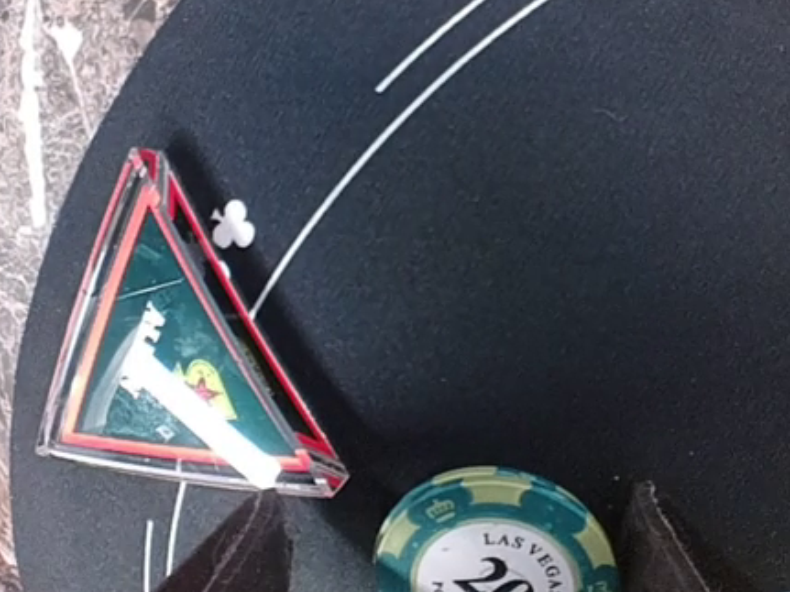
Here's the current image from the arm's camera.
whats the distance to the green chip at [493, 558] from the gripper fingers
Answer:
0.3 inches.
